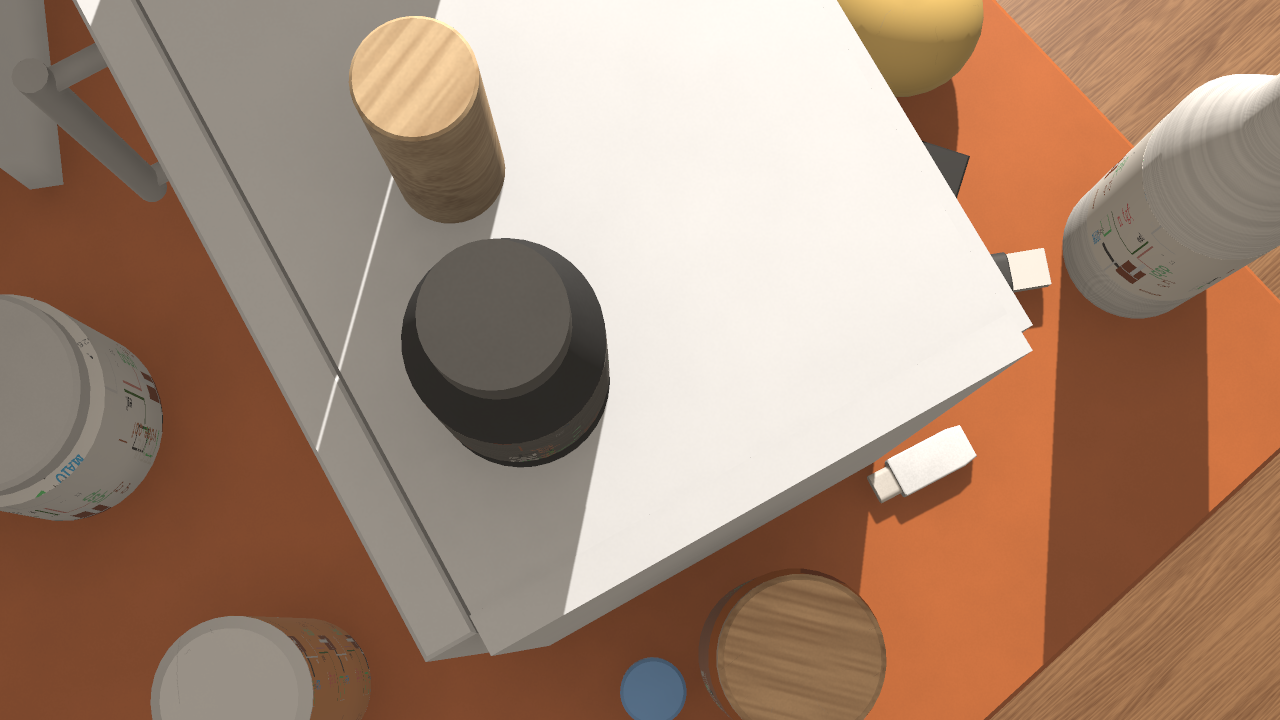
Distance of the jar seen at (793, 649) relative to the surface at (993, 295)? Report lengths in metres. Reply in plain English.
The real-world distance between the surface at (993, 295) and the jar seen at (793, 649) is approximately 0.190 metres.

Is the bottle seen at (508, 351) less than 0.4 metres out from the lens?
Yes

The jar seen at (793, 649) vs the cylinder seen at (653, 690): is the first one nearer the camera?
Yes

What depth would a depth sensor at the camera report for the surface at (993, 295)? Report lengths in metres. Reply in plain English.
In camera coordinates, the surface at (993, 295) has a depth of 0.428 metres.

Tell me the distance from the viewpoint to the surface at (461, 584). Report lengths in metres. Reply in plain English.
The camera's distance to the surface at (461, 584) comes out to 0.417 metres.

